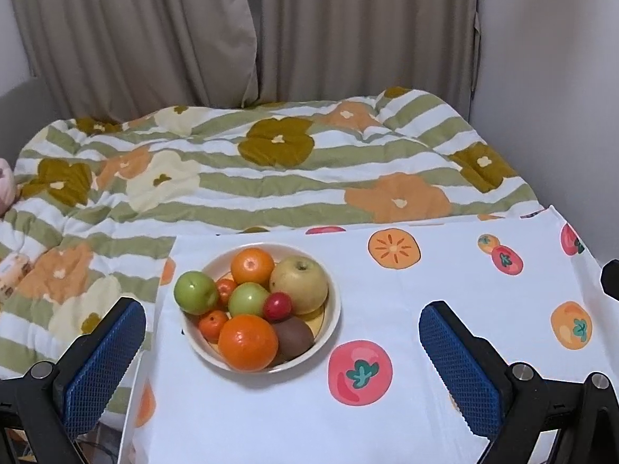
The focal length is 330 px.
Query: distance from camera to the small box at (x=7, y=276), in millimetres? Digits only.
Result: 605
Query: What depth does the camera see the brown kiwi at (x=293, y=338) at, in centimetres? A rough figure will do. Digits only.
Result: 33
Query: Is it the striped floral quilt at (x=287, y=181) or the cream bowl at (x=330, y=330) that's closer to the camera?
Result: cream bowl
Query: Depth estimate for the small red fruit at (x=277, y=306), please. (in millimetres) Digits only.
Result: 345
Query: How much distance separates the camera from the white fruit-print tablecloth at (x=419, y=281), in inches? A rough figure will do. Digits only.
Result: 17
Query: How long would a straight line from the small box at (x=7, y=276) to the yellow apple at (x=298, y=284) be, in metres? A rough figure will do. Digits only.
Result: 0.78
